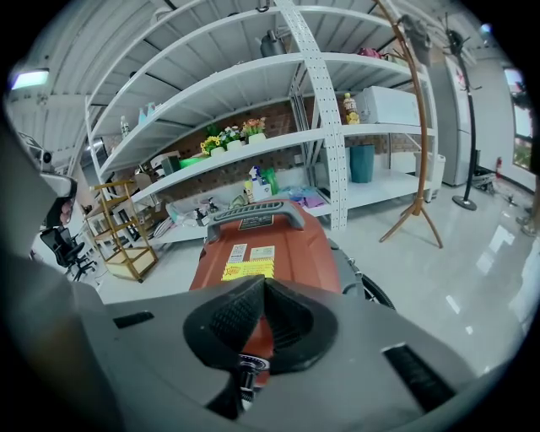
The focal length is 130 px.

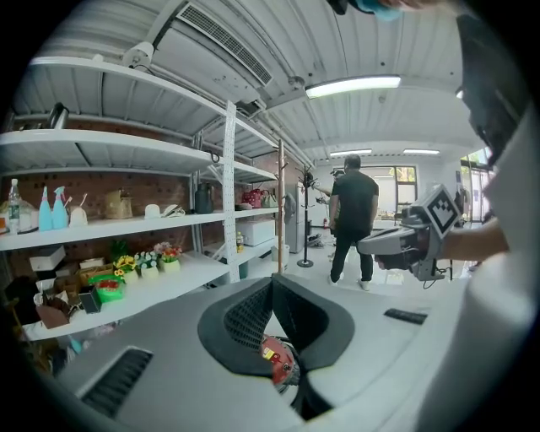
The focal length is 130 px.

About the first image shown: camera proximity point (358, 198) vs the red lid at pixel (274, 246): the red lid at pixel (274, 246)
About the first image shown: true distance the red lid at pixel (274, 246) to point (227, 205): 38.7 inches
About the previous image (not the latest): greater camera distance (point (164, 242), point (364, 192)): point (164, 242)
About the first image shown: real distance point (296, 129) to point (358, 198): 33.3 inches
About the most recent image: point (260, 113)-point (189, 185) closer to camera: point (189, 185)
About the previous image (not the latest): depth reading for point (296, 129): 41.7 inches
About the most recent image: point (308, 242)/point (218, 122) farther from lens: point (308, 242)
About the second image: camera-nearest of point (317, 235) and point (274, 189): point (274, 189)
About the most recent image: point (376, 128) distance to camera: 85.4 inches
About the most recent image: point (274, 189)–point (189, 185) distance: 73.9 inches
